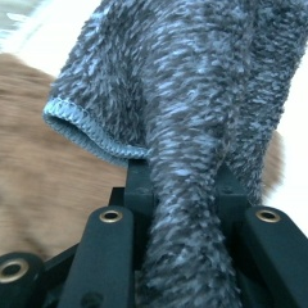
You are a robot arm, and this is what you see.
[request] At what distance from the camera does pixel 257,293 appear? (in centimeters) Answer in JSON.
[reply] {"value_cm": 6.4}
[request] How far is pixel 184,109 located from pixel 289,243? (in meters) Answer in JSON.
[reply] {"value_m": 0.044}
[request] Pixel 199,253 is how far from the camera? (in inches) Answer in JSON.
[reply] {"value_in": 2.7}
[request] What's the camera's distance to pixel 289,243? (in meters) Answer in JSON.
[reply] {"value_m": 0.063}
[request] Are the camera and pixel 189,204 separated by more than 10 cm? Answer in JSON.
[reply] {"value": false}
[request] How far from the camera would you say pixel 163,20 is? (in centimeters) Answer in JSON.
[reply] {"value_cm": 8.8}
